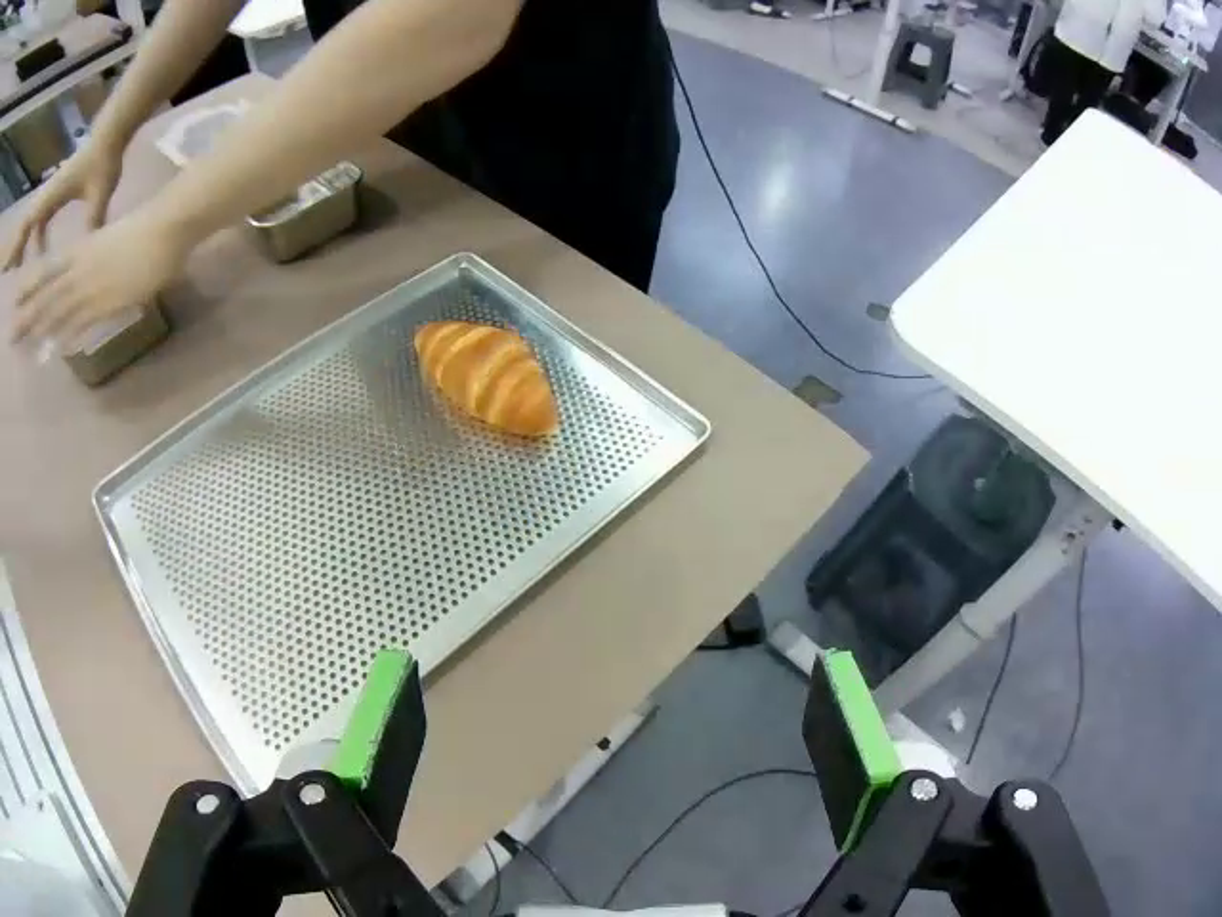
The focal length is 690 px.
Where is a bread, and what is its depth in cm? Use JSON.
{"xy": [489, 373], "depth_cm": 48.9}
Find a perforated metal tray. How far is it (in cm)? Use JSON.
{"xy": [329, 516], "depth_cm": 46.3}
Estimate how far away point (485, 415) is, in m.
0.494
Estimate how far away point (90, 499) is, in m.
0.459
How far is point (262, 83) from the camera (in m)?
0.936
